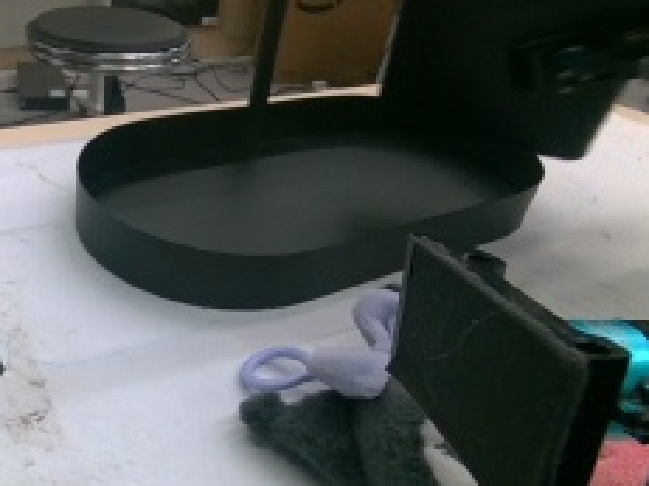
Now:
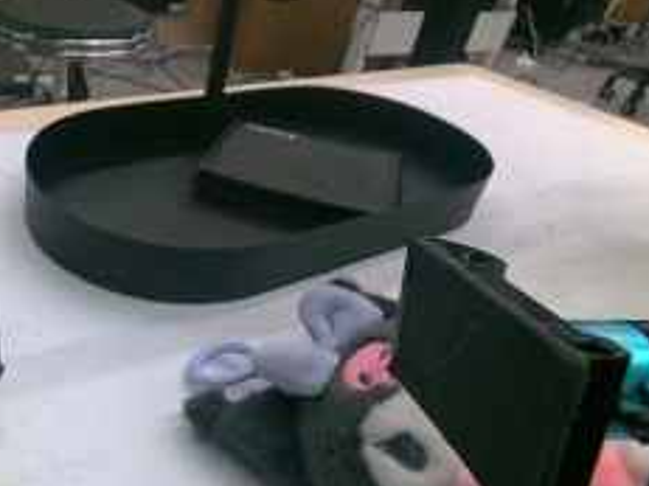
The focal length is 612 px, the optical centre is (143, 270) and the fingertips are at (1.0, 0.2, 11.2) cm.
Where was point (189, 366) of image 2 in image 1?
[242, 370]
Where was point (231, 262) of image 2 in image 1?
[282, 268]
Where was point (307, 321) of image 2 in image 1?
[362, 325]
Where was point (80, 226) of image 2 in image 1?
[130, 233]
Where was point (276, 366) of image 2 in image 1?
[333, 369]
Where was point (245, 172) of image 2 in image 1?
[290, 180]
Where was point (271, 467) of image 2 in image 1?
[329, 469]
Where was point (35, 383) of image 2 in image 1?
[91, 385]
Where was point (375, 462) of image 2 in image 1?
[437, 463]
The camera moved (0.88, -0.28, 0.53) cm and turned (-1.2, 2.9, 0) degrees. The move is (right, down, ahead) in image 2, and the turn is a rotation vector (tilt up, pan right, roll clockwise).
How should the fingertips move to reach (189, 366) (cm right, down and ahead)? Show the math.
Same point in image 1: (242, 370)
Lens distortion: small
With the camera's turn undone = (242, 370) rotated by (1.2, -2.9, 0) degrees = (210, 356)
Disparity in x = 210 - 189 = 21 px
Pixels from centre = 210 - 143 = 67 px
Depth = (focal length * move right - pixels from centre * move ahead) / disparity = (612 * 0.88 - 67 * 0.53) / 21 = (538.56 - 35.51) / 21 = 503.05 / 21 = 24.0 cm
Right of the camera = (x - centre x) * depth / focal length = (189 - 143) * 24.0 / 612 = 1.8 cm
Down from the camera = (y - centre y) * depth / focal length = (366 - 270) * 24.0 / 612 = 3.8 cm
Offset = (right, down, depth) - fingertips = (1.8, 3.8, 24.0) - (1.0, 0.2, 11.2) = (0.8, 3.6, 12.8) cm
Is that point where the fingertips would close? no
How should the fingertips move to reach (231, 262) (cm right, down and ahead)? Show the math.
Same point in image 1: (282, 268)
Lens distortion: small
With the camera's turn undone = (282, 268) rotated by (1.2, -2.9, 0) degrees = (250, 255)
Disparity in x = 250 - 231 = 19 px
Pixels from centre = 250 - 143 = 107 px
Depth = (focal length * move right - pixels from centre * move ahead) / disparity = (612 * 0.88 - 107 * 0.53) / 19 = (538.56 - 56.71) / 19 = 481.85 / 19 = 25.4 cm
Right of the camera = (x - centre x) * depth / focal length = (231 - 143) * 25.4 / 612 = 3.7 cm
Down from the camera = (y - centre y) * depth / focal length = (262 - 270) * 25.4 / 612 = -0.3 cm
Offset = (right, down, depth) - fingertips = (3.7, -0.3, 25.4) - (1.0, 0.2, 11.2) = (2.7, -0.5, 14.2) cm
Is that point where the fingertips would close? no
